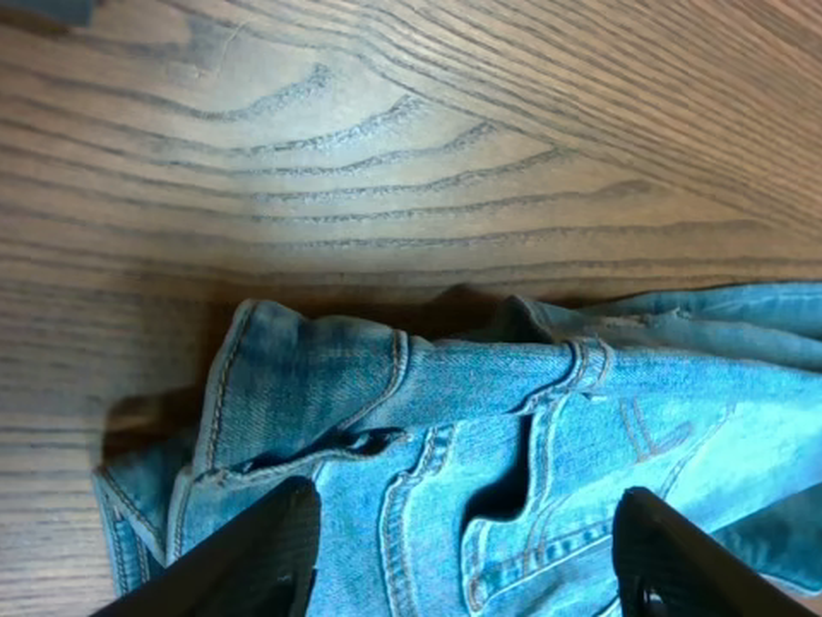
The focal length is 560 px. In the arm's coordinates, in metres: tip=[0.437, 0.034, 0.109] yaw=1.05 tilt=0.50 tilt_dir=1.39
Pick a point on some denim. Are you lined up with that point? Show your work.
Denim: at (786, 419)
Spot straight below the gripper: (344, 351)
Gap right in the image ~ 0.250 m
Gap up in the image ~ -0.087 m
Image right, in the arm's axes = (cos(yaw), sin(yaw)) = (cos(1.05), sin(1.05)) = (0.498, 0.867)
Image up, in the arm's axes = (-sin(yaw), cos(yaw)) = (-0.867, 0.498)
Move = gap right * image right + gap up * image up = 0.250 * (0.498, 0.867) + (-0.087) * (-0.867, 0.498) = (0.200, 0.173) m
Target = tip + move = (0.437, 0.034) + (0.200, 0.173) = (0.637, 0.207) m
Distance to move = sqrt(0.200**2 + 0.173**2) = 0.264 m
Lined up (within 0.02 m)? 0.264 >= 0.02, so no
